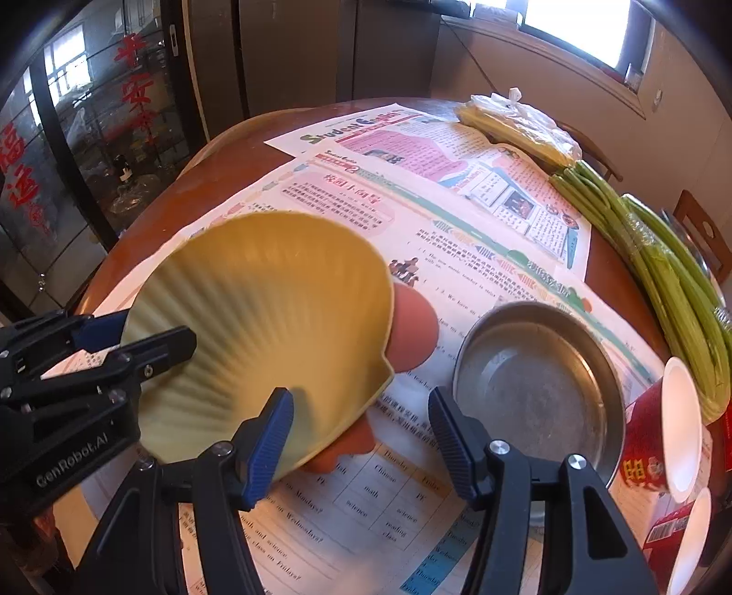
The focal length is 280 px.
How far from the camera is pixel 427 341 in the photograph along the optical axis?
0.131 meters

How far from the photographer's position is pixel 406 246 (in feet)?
0.661

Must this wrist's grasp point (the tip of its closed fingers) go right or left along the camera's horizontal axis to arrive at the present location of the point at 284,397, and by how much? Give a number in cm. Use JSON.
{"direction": "left", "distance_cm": 3.3}

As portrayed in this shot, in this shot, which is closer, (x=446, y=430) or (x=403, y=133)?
(x=446, y=430)

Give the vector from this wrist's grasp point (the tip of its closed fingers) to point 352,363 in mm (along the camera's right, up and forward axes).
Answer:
(-6, 16, 2)

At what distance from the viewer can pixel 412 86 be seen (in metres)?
0.824

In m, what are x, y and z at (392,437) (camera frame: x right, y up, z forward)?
(0.015, -0.060, 0.135)

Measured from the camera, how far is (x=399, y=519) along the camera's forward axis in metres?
0.112

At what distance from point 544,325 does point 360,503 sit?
0.532ft

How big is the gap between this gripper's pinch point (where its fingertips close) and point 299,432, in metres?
0.035

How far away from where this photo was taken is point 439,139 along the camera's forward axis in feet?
0.997

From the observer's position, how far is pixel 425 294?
0.592 ft

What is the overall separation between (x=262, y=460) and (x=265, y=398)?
6.0 cm

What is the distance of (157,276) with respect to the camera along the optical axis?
0.428 ft

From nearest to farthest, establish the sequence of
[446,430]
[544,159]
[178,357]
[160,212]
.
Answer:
[446,430]
[178,357]
[160,212]
[544,159]

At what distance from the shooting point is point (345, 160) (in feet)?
0.847

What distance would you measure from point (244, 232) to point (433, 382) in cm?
14.0

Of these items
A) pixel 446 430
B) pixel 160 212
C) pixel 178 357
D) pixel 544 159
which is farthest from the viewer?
pixel 544 159

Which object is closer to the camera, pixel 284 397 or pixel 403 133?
pixel 284 397

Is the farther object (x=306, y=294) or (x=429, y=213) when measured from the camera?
(x=429, y=213)

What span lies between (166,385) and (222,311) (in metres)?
0.053

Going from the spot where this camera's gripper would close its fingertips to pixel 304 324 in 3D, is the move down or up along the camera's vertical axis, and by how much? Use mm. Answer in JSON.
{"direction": "up", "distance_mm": 34}

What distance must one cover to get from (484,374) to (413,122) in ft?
1.220

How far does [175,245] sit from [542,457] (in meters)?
0.309

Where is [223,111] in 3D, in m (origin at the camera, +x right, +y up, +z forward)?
(-0.637, 0.949, 0.900)

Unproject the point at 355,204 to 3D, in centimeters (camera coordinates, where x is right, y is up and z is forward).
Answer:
(-0.6, 9.7, 22.2)

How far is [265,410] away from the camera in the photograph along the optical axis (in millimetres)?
97
